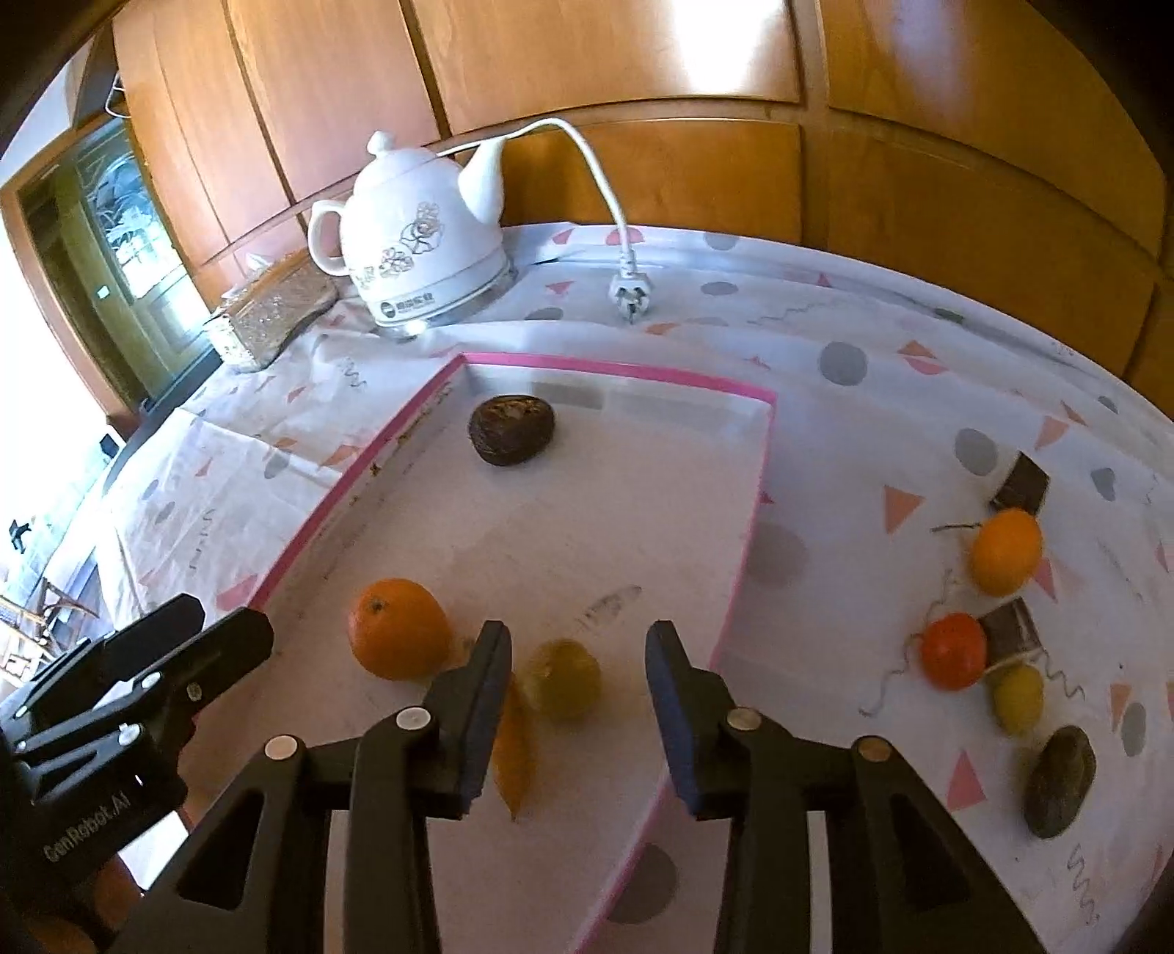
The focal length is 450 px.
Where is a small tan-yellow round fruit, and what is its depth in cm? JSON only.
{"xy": [560, 680], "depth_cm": 13.4}
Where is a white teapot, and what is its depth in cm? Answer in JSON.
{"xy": [417, 230], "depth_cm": 29.8}
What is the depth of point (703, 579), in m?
0.170
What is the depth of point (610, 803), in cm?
12.5
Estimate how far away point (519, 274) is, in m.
0.405
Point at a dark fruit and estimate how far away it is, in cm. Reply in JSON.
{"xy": [511, 428], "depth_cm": 21.4}
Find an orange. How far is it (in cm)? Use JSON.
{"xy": [401, 637], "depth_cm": 14.4}
